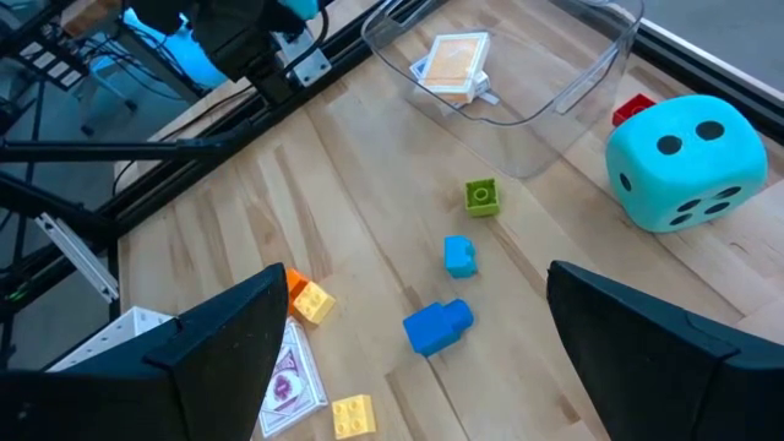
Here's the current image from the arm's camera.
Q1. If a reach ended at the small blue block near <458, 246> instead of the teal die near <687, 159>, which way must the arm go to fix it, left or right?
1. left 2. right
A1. 2. right

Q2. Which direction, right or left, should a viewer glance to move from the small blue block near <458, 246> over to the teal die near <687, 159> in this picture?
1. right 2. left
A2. 1. right

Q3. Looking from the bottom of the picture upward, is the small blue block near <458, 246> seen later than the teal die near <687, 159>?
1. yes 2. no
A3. 2. no

